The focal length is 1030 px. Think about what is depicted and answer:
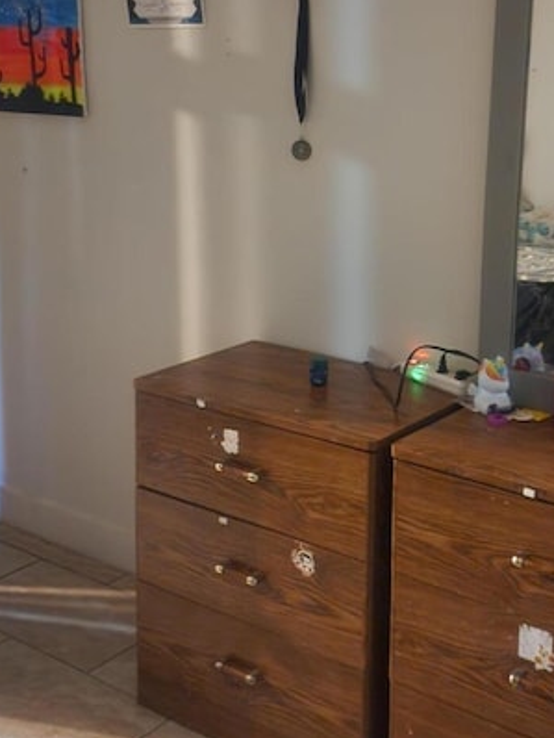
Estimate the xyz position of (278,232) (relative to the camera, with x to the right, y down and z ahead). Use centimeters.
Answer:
(0, -32, 242)

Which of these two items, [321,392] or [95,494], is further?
[95,494]

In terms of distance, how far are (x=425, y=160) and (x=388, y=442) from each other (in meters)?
0.62

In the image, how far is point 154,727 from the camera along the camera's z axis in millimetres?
2363

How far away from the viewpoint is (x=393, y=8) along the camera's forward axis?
6.81ft

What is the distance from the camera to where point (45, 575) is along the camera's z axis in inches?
118

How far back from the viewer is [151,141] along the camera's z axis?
2.62m

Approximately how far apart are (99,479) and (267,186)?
1070 mm

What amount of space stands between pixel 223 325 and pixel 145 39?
0.74m

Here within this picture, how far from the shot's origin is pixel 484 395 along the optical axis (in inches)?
77.3

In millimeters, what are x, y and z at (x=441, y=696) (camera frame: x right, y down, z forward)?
(295, 567, 1881)

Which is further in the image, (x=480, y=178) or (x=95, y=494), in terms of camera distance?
(x=95, y=494)

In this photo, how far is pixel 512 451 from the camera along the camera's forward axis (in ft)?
5.88

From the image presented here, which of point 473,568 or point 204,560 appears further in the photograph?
point 204,560

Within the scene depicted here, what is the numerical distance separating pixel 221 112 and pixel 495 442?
1.10 m

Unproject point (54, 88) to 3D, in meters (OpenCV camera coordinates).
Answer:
(-0.60, -0.76, 2.78)

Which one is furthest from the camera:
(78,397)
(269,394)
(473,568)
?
(78,397)

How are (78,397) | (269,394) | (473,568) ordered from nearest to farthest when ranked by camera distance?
(473,568) < (269,394) < (78,397)

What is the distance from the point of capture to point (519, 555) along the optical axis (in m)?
1.71

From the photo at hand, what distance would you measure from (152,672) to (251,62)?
1.38m

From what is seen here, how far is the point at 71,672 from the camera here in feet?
8.40

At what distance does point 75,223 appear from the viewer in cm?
287

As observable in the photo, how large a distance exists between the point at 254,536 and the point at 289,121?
0.92 metres
